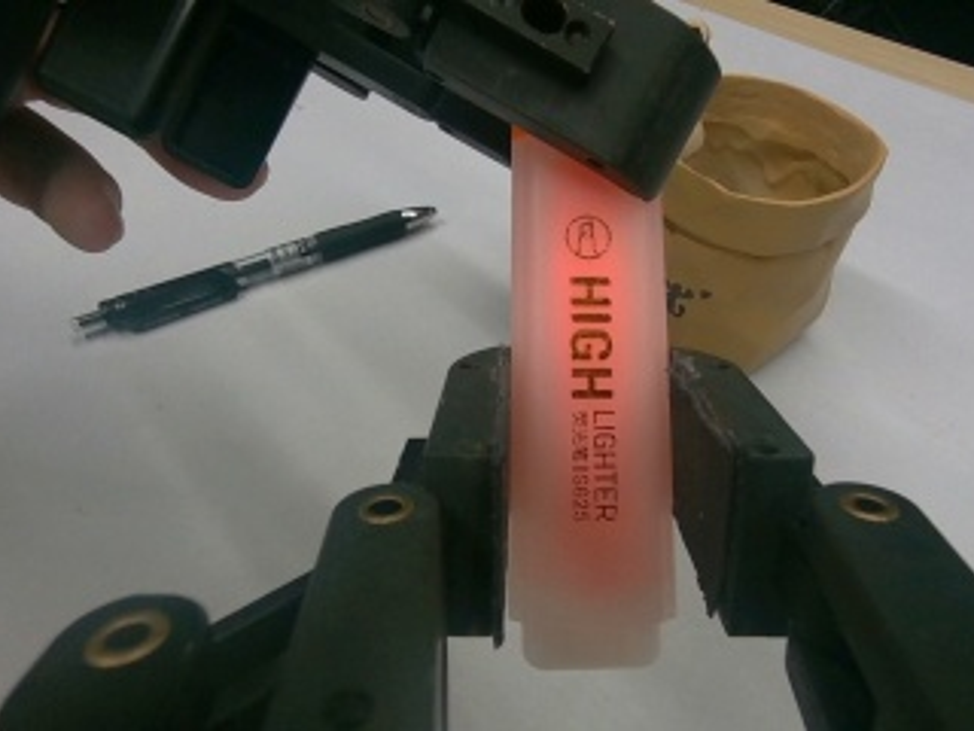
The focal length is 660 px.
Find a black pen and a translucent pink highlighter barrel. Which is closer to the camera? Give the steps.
Black pen: pixel (254, 272), depth ≈ 26.6 cm
Translucent pink highlighter barrel: pixel (588, 443), depth ≈ 8.4 cm
Compare the depths: 8.4 < 26.6
Answer: translucent pink highlighter barrel
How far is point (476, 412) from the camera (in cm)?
7.9
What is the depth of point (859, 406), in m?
0.227
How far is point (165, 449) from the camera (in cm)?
21.8
